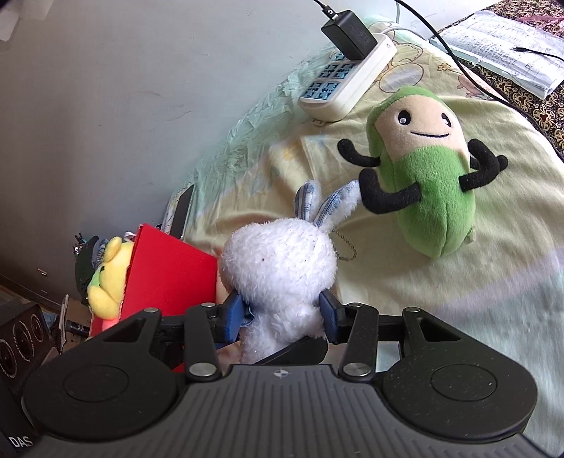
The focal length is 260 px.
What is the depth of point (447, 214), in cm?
13.1
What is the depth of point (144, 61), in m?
0.459
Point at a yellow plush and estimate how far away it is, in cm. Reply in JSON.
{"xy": [109, 278], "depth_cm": 26.2}
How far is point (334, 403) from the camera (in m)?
0.046
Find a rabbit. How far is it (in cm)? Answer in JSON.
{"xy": [282, 261], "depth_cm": 12.1}
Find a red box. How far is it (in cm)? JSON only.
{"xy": [169, 267], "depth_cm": 31.7}
